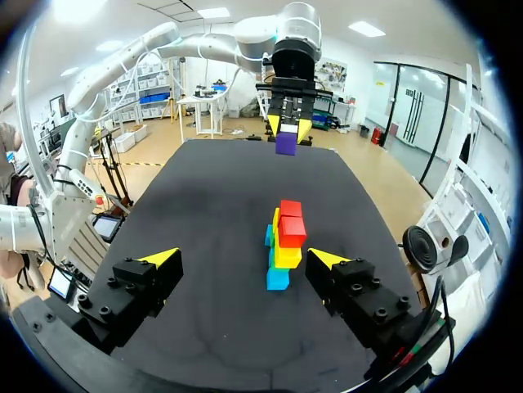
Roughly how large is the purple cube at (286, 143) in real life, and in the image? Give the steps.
Real span ≈ 2.9 cm
Opposite edges: (276, 142), (296, 144)
Apparent span = √((296 - 276)² + (144 - 142)²) = 20 px
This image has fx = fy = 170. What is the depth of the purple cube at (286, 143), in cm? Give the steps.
Distance = focal length · real span / apparent span = 170 · 2.9 / 20 = 24.6 cm
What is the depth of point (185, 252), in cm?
29.4
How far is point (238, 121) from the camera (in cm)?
361.3
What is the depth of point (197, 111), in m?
2.624
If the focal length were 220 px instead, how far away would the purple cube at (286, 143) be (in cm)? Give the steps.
Distance = focal length · real span / apparent span = 220 · 2.9 / 20 = 31.9 cm
